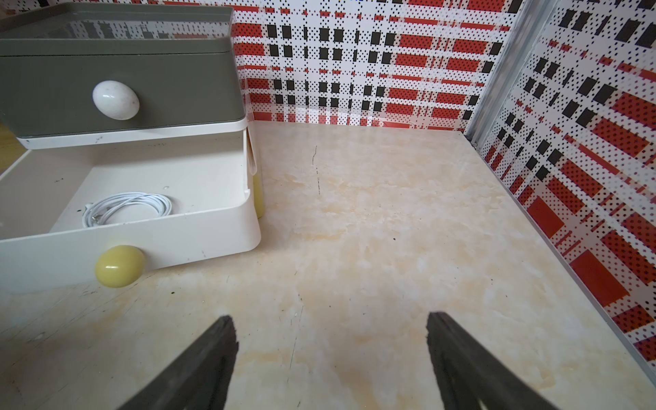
Question: Which one is more in the foreground, pixel 404,269 or pixel 537,97?
Answer: Pixel 404,269.

Question: Tell me the distance between the camera and pixel 311,191.
Answer: 39.8 centimetres.

Question: Is the distance from the camera to pixel 565,56 smaller than the distance from the camera to pixel 187,252?
Answer: No.

Question: How far apart are pixel 311,191 and pixel 404,269 in real space, point to point?
Answer: 18.9 centimetres.

